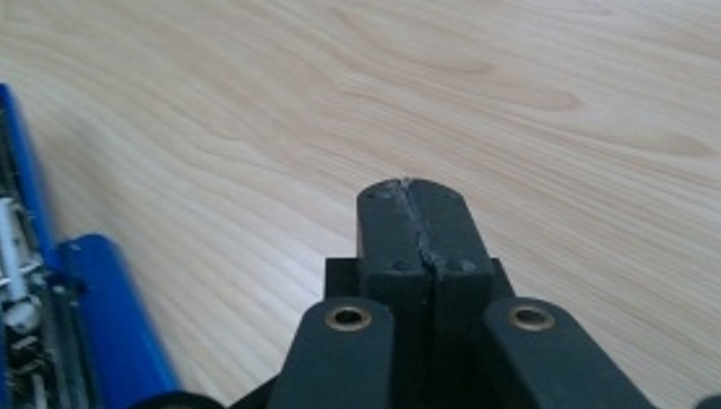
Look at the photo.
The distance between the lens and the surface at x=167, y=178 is 23.7 centimeters.
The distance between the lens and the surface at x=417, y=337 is 8.0 centimeters.
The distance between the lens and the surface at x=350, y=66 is 26.5 centimeters.
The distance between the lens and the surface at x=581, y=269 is 17.9 centimeters.
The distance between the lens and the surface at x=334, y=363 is 6.2 centimeters.
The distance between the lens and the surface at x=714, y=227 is 18.0 centimeters.
